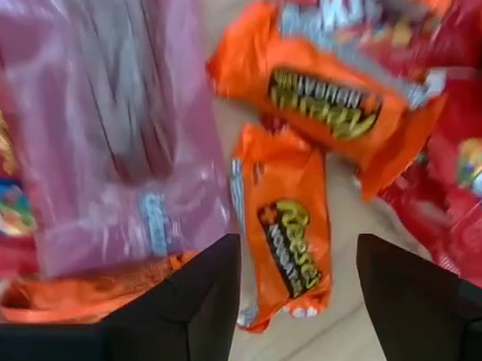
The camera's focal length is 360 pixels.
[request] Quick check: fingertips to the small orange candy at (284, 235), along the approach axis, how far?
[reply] 7mm
